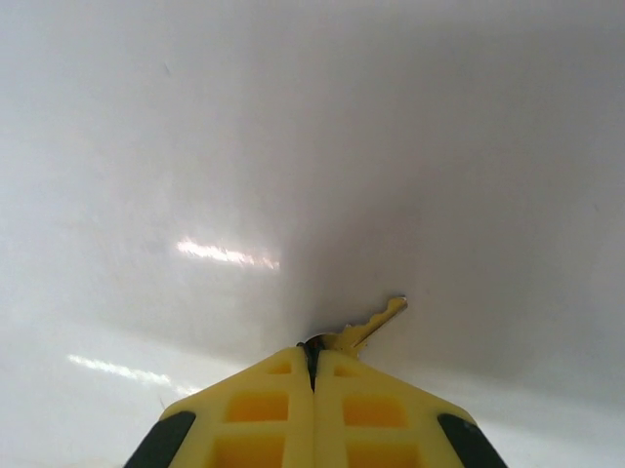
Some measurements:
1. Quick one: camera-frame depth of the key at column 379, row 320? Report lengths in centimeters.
9.0
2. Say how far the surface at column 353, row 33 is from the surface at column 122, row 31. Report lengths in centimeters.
4.9
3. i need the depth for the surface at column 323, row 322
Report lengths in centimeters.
9.4
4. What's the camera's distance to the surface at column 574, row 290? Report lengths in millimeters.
80
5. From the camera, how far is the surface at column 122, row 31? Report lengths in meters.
0.080
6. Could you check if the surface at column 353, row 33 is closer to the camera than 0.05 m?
Nope
